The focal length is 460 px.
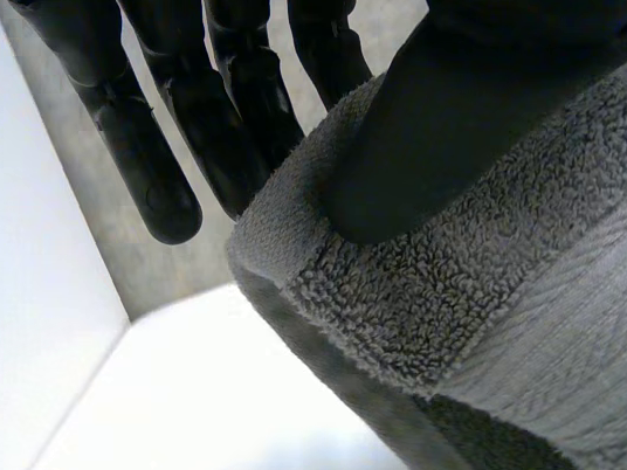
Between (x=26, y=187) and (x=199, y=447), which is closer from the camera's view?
(x=199, y=447)

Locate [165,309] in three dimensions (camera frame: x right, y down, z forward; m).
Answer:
(-0.213, 0.107, 0.656)

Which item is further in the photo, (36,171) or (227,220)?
(227,220)

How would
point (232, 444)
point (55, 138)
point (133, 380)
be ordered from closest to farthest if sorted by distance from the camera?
1. point (232, 444)
2. point (133, 380)
3. point (55, 138)

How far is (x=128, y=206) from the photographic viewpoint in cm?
63.9

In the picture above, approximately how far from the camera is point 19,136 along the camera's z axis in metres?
0.523

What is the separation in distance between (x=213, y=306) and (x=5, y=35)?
438 millimetres

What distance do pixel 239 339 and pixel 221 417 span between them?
12.5 centimetres

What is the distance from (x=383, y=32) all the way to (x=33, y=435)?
61.2cm

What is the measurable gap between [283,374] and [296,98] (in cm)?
39.4

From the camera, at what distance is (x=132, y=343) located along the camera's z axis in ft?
1.856

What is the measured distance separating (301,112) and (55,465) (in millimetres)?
489

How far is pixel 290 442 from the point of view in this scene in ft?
1.020

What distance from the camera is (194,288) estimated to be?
674 mm

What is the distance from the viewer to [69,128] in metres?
0.610

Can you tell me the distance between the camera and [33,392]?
0.405m

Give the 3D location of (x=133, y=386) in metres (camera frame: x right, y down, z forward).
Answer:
(-0.177, 0.149, 0.449)

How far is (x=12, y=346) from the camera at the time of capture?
0.400 metres

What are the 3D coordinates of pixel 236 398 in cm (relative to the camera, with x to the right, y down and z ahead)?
(-6.2, 13.3, 37.3)

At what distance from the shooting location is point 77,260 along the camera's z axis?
56.4cm

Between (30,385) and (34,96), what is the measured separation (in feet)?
1.277

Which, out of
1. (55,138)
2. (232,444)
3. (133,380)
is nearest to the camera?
(232,444)

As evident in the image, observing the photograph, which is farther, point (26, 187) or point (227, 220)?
point (227, 220)
